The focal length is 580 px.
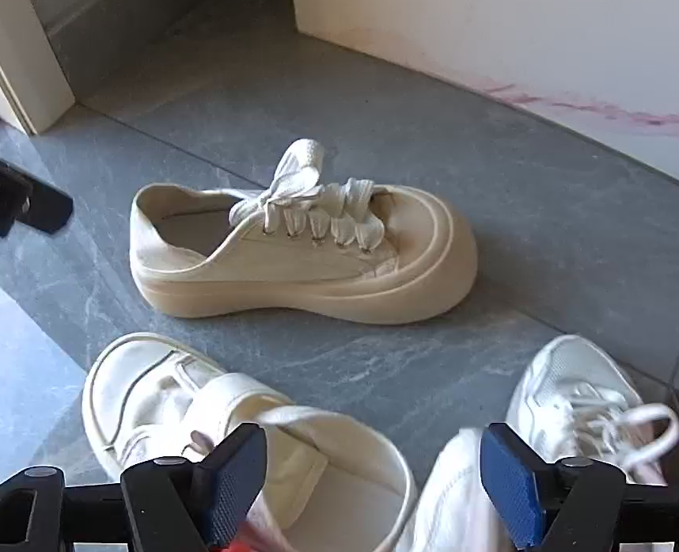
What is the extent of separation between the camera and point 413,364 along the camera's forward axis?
381 mm

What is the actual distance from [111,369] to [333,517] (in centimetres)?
16.5

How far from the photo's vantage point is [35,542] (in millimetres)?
63

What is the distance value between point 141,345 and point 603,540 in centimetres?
32.9

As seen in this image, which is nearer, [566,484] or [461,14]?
[566,484]

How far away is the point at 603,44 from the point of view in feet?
1.327

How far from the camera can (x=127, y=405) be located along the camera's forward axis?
333 mm

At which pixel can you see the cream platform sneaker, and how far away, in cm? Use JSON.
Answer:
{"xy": [298, 253], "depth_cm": 35.6}

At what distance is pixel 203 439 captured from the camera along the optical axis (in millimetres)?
282

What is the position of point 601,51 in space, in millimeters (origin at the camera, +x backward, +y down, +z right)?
(-409, -180, 207)

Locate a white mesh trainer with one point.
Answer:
(583, 403)

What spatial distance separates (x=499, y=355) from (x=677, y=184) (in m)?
0.236

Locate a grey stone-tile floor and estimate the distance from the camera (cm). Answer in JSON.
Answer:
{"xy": [575, 253], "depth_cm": 41.4}

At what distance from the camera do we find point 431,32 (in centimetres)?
49.5

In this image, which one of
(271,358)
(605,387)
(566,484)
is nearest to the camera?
(566,484)

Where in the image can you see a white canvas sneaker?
(219,435)

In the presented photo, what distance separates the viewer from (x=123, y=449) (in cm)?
32.1

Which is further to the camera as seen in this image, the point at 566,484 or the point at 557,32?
the point at 557,32

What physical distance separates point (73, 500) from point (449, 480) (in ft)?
0.686

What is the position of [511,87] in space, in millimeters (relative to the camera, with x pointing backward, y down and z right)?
(-484, -167, 151)

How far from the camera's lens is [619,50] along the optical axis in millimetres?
398
